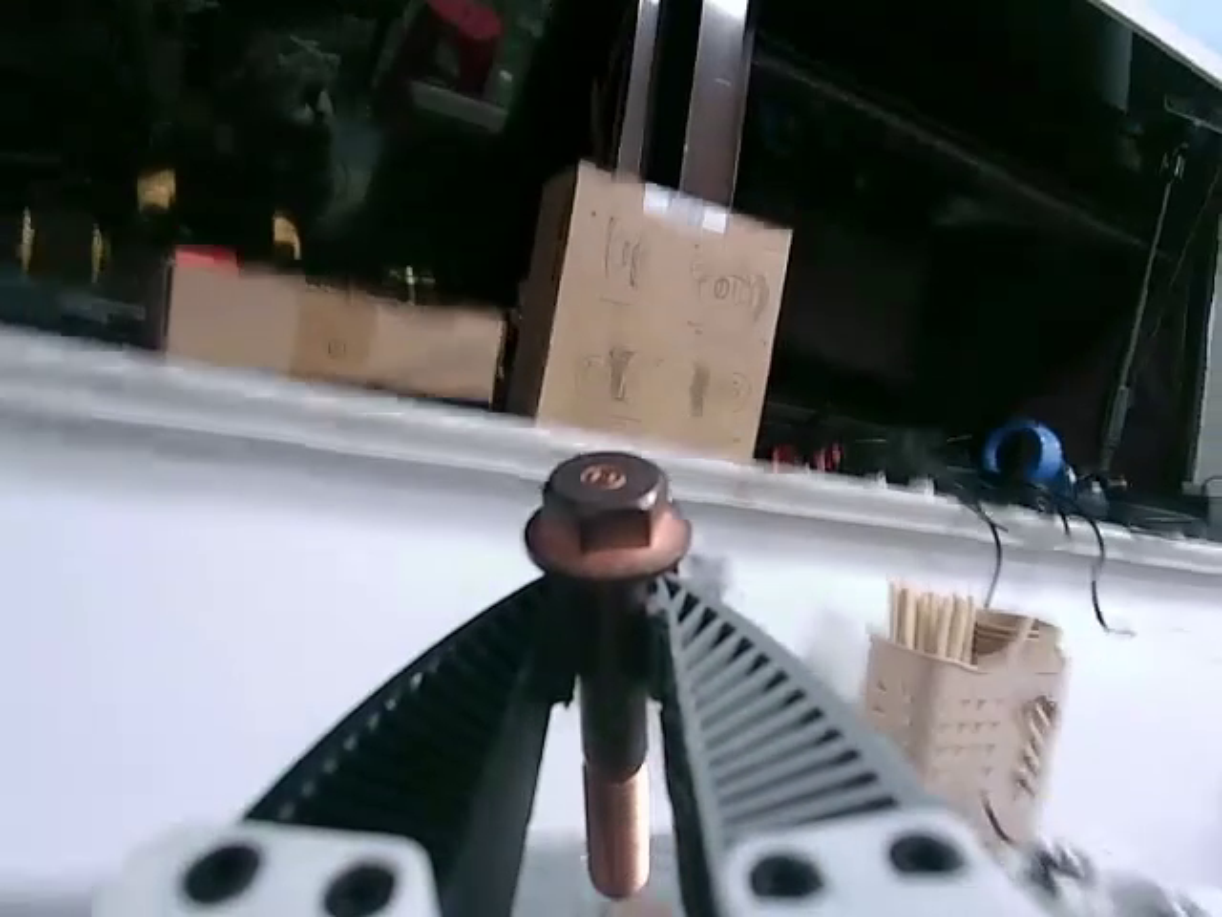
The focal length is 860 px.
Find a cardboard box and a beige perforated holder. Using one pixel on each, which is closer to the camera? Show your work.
Cardboard box: at (652, 295), depth ≈ 78.4 cm
Beige perforated holder: at (965, 717), depth ≈ 68.6 cm
Compare the depths: 68.6 < 78.4
Answer: beige perforated holder
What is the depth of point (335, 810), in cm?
8.5
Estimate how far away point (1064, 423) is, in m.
1.419
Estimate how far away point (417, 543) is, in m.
0.554
